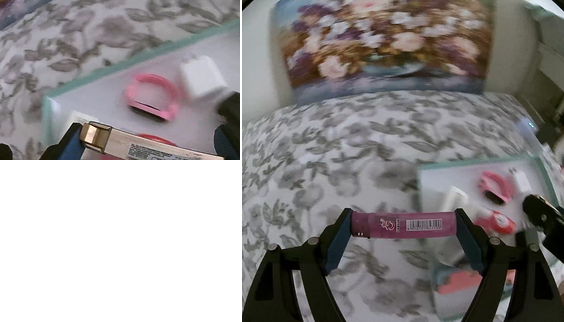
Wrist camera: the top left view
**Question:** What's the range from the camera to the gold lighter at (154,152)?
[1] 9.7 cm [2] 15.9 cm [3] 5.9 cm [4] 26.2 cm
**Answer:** [1]

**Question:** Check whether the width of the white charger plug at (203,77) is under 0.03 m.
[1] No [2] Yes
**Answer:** [1]

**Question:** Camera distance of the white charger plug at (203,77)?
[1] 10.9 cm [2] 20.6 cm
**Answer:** [2]

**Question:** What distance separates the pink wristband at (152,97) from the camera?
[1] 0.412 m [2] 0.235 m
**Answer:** [2]

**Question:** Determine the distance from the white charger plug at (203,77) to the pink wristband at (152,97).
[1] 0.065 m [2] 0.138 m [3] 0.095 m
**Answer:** [1]

